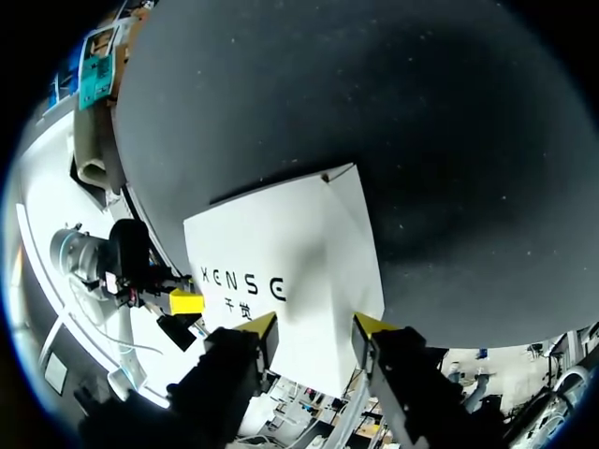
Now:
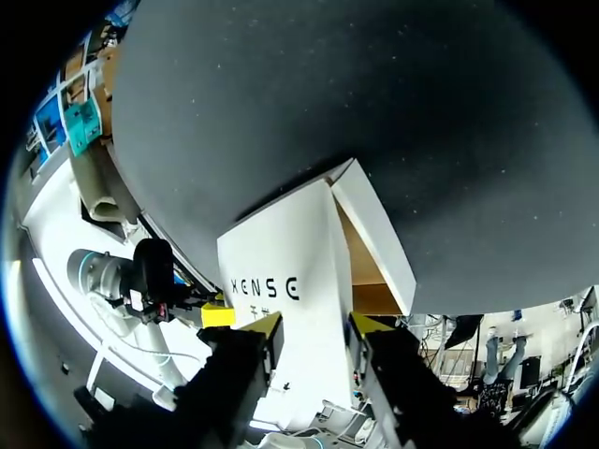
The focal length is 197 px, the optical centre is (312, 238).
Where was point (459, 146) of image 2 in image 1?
[461, 165]
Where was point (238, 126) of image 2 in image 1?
[234, 106]
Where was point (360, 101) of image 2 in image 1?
[366, 99]
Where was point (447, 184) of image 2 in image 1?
[442, 205]
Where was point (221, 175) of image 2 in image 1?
[206, 156]
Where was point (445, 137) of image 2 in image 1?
[449, 153]
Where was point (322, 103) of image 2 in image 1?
[325, 95]
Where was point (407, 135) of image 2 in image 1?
[408, 143]
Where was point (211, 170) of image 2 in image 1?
[198, 149]
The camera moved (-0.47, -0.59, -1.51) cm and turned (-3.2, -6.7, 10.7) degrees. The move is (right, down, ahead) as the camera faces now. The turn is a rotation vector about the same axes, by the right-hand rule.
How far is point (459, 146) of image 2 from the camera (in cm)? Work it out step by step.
Same point in image 1: (461, 165)
Lens distortion: too large to triangulate
Depth ≈ 8.4 cm
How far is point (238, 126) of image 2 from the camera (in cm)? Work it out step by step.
Same point in image 1: (234, 106)
Lens distortion: too large to triangulate
Depth ≈ 14.5 cm
